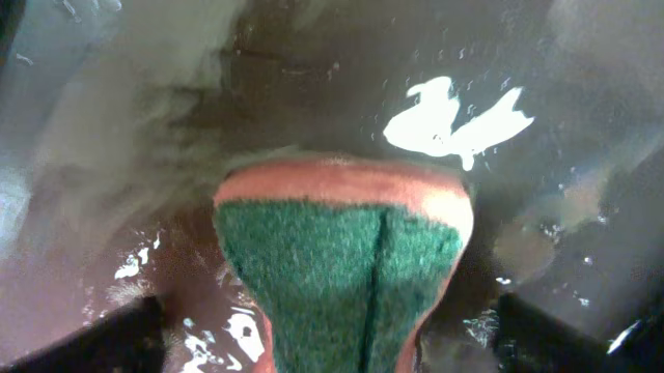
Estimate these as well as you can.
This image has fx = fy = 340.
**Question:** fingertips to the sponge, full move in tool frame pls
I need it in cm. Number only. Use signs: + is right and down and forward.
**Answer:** 0.3, -2.8, -1.3

